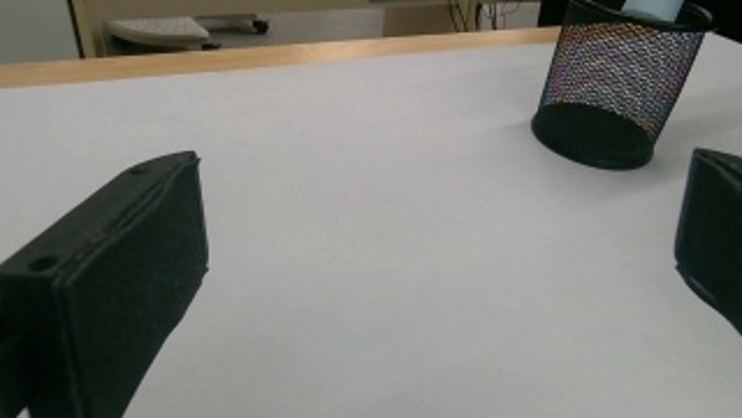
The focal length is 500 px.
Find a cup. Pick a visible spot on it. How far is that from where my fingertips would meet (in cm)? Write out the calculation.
Where the fingertips would meet: at (431, 168), depth ≈ 11.2 cm
Cup: at (624, 52), depth ≈ 28.5 cm
Forward = object depth − fingertip depth = 28.5 − 11.2 = 17.3 cm
Right of the fingertips ≈ 12.7 cm
Down from the fingertips ≈ -5.6 cm
Distance = √(forward² + right² + down²) = √(17.3² + 12.7² + (-5.6)²) = 22.2 cm
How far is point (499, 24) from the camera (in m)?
1.765
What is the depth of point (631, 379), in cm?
18.7
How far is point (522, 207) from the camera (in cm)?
27.2
